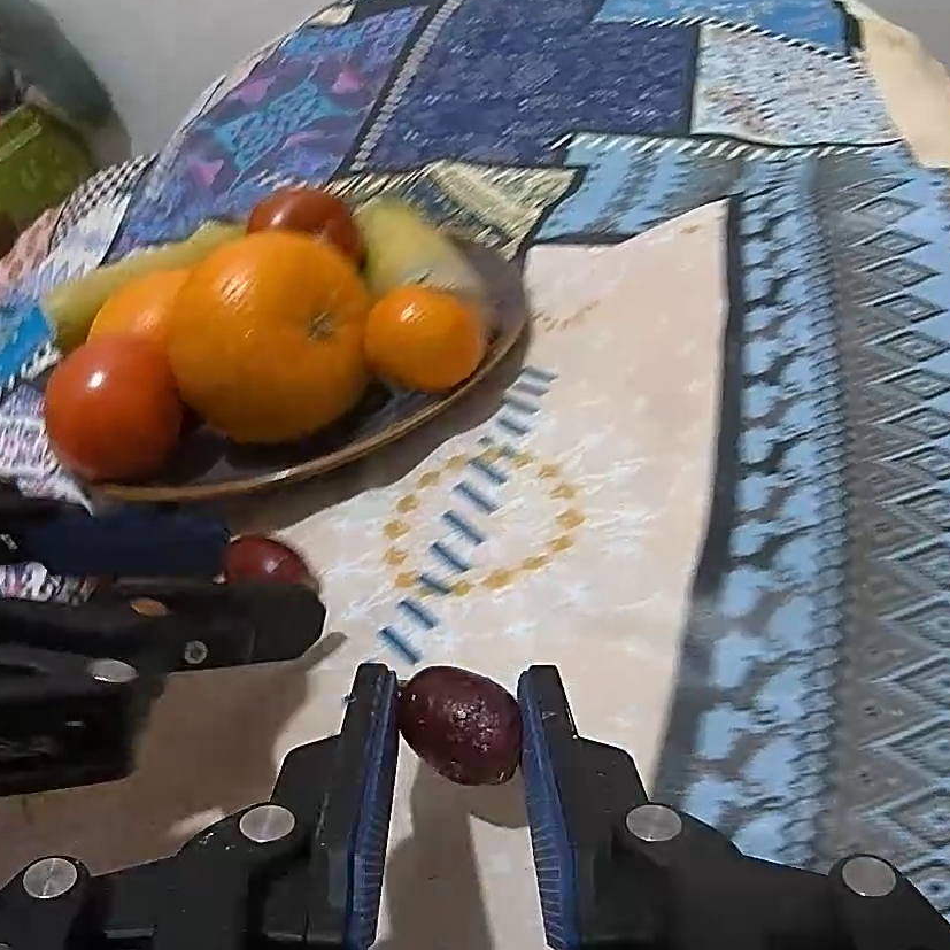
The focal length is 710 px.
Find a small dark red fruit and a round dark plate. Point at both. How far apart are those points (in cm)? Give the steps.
Small dark red fruit: pixel (460, 718), depth ≈ 11.4 cm
Round dark plate: pixel (211, 464), depth ≈ 23.0 cm
Difference in the image plane ≈ 9.6 cm
Depth difference = 23.0 - 11.4 = 11.6 cm
Distance = √(difference in the image plane² + depth difference²) = √(9.6² + 11.6²) = 15.1 cm
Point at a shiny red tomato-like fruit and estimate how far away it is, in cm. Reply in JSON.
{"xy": [109, 401], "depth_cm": 19.7}
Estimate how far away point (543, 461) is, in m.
0.20
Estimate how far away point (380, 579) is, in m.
0.19
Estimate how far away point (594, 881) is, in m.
0.07
